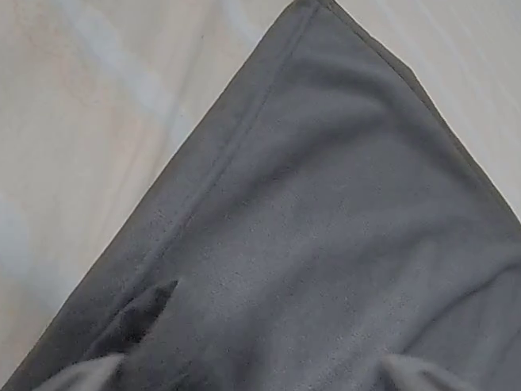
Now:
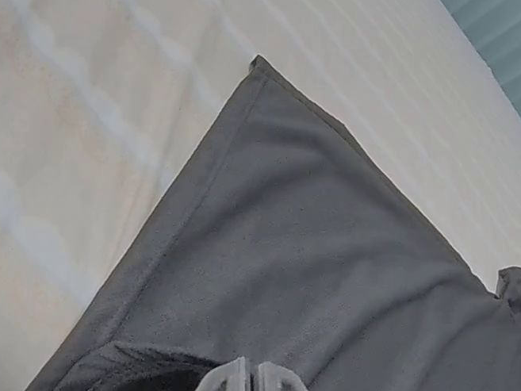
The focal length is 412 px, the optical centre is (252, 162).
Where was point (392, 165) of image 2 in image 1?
[459, 122]
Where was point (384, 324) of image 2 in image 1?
[446, 321]
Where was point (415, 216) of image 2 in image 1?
[485, 186]
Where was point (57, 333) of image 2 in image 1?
[13, 351]
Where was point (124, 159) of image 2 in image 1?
[120, 101]
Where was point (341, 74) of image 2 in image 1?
[404, 9]
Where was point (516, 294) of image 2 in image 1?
out of view
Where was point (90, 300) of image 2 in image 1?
[61, 303]
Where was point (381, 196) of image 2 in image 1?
[450, 160]
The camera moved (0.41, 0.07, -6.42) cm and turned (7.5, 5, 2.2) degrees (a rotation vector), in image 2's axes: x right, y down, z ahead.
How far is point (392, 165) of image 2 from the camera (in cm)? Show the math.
Same point in image 1: (459, 122)
Lens distortion: too large to triangulate
Depth by eye ≈ 41.3 cm
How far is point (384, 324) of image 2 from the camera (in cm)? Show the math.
Same point in image 1: (446, 321)
Lens distortion: too large to triangulate
Depth by eye ≈ 28.3 cm
